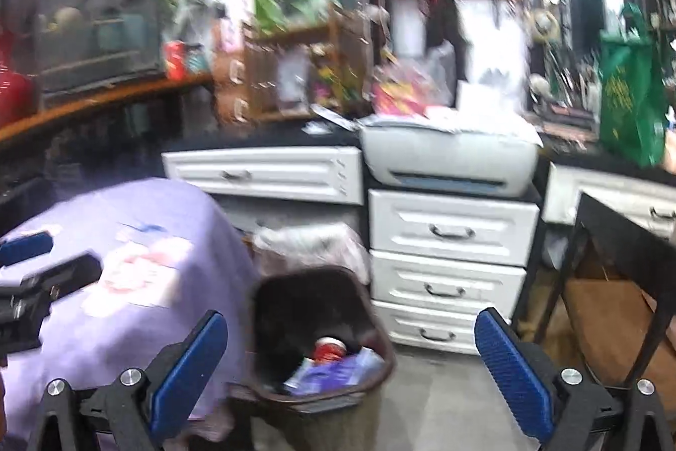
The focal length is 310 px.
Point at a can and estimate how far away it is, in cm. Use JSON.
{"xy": [328, 348], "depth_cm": 64.8}
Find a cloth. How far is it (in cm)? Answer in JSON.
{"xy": [149, 302], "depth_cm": 25.7}
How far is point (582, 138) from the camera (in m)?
0.623
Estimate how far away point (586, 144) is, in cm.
59.8
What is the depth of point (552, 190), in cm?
62.8
